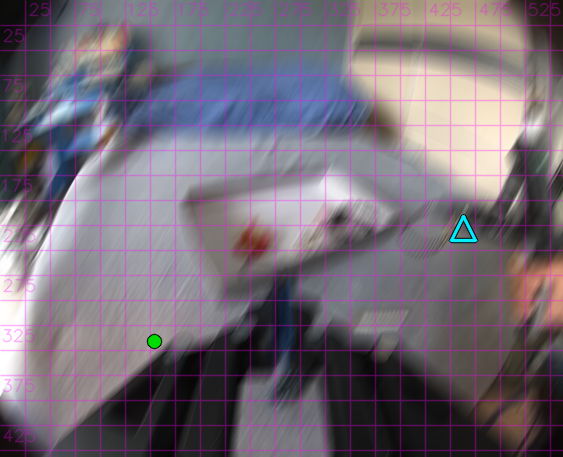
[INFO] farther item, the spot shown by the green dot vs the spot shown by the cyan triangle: The spot shown by the cyan triangle.
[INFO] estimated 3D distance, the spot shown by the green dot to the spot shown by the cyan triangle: 62 cm.
